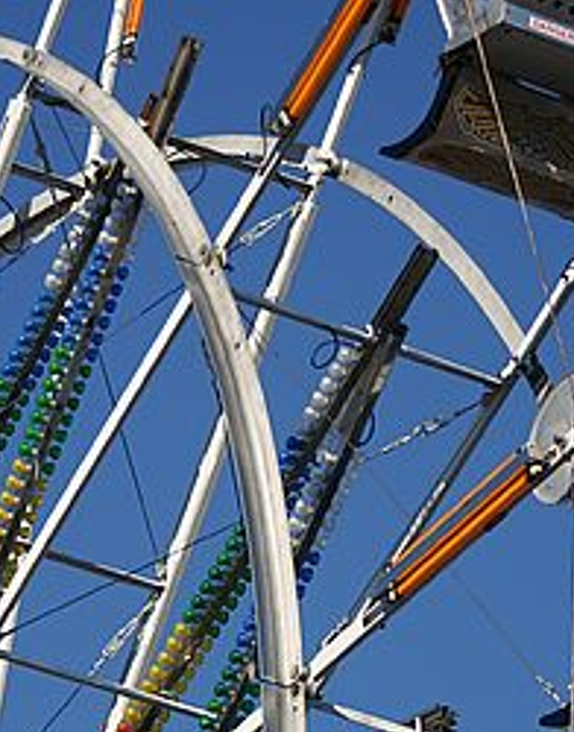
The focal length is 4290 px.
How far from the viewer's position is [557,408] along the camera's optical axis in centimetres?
1700

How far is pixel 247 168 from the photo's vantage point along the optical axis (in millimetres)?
20098

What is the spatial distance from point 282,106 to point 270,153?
25 cm

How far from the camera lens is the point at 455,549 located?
657 inches

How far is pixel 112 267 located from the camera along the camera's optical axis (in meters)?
19.9

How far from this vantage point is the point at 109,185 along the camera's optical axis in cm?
1988

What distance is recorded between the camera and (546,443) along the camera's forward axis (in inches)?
663

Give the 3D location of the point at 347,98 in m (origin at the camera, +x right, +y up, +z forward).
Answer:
(0.28, 1.23, 19.66)

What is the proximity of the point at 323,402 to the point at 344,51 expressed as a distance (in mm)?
1764

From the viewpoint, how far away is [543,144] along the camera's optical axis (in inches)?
723

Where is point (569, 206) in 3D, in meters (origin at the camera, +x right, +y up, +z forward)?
(1.24, 0.70, 18.80)

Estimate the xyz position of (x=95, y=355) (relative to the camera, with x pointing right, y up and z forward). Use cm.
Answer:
(-89, 5, 1992)

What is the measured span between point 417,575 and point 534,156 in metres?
2.47

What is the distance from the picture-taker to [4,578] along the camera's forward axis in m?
19.8

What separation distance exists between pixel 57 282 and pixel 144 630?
6.79 feet

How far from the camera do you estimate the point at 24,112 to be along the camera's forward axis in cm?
1864

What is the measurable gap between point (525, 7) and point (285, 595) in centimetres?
347

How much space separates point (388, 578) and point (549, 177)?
2.39 metres
